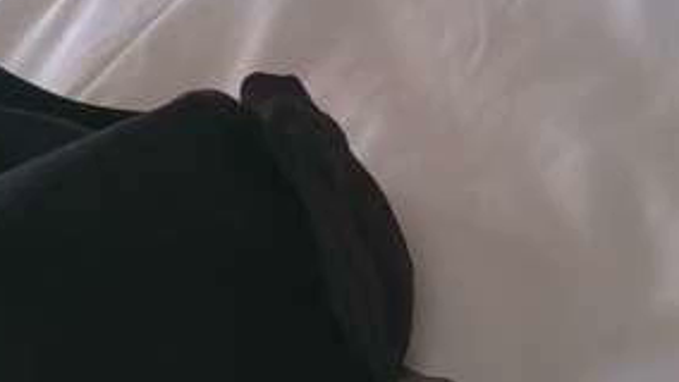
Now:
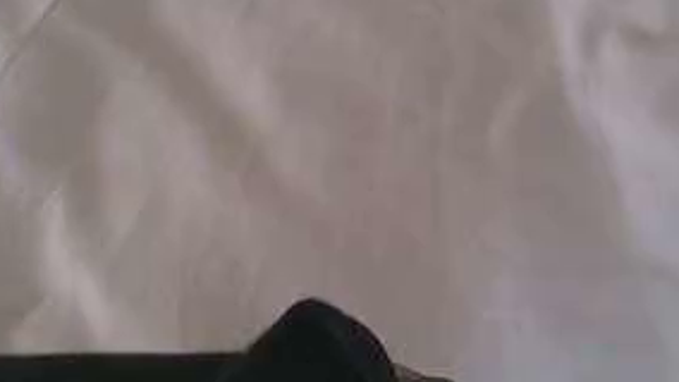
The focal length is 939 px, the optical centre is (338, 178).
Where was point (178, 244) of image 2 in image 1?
out of view
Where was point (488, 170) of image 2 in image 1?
out of view
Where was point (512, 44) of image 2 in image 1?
out of view
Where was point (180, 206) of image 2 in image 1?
out of view
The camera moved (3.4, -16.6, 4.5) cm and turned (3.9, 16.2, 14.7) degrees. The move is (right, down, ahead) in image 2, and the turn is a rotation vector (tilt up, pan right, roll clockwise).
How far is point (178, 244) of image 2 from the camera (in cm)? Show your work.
Same point in image 1: out of view, so can't triangulate
Depth by eye ≈ 44.7 cm
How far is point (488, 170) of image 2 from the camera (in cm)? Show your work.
Same point in image 1: out of view, so can't triangulate
Depth by eye ≈ 41.7 cm
